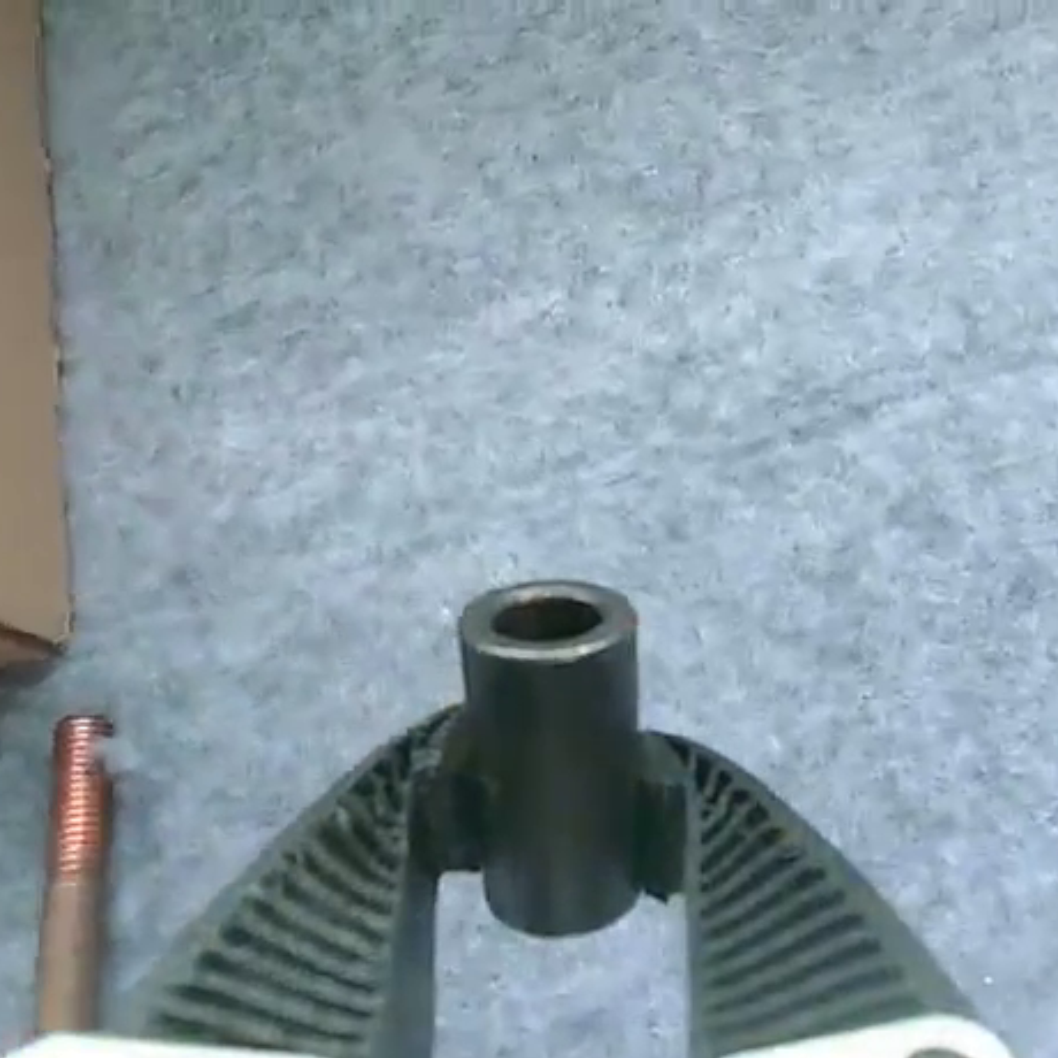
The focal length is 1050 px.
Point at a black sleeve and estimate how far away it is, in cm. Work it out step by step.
Position in the image: (546, 746)
Edges: (541, 583), (541, 934)
Apparent span = 934 − 583 = 351 px
True span ≈ 3.8 cm
Distance = focal length × true span ÷ apparent span = 1050 × 3.8 ÷ 351 = 11.4 cm
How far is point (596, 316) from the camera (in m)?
0.206
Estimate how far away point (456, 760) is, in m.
0.112
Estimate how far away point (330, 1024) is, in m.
0.080
